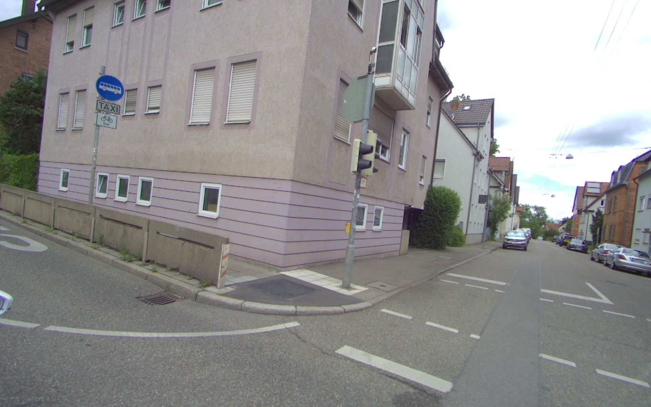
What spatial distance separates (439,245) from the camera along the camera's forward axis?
17843 mm

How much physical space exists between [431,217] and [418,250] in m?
1.93

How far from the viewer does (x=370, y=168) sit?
626cm

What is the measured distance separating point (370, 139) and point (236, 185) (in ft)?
10.7

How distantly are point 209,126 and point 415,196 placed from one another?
340 inches

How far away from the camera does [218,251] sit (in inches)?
210

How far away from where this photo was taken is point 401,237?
12941mm

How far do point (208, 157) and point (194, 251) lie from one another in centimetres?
327

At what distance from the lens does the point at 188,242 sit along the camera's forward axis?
578cm

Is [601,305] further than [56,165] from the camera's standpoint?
No

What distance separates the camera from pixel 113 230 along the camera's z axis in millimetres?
7003

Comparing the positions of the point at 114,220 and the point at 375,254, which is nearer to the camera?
the point at 114,220

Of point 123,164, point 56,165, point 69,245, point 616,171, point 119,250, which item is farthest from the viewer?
point 616,171

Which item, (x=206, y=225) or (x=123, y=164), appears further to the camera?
(x=123, y=164)

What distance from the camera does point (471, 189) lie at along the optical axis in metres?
23.9

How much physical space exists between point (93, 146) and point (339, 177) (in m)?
8.84

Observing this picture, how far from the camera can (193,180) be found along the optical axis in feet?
27.9

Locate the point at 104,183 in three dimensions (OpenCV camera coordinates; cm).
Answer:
(-750, -92, 1128)

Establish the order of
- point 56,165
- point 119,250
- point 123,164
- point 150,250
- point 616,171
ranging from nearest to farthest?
point 150,250
point 119,250
point 123,164
point 56,165
point 616,171

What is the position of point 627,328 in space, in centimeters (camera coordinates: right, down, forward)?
(557, 206, 621)

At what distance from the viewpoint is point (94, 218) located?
747 centimetres

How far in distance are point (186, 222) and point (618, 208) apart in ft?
151

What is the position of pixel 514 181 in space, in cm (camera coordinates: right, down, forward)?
(3736, -601, 6666)
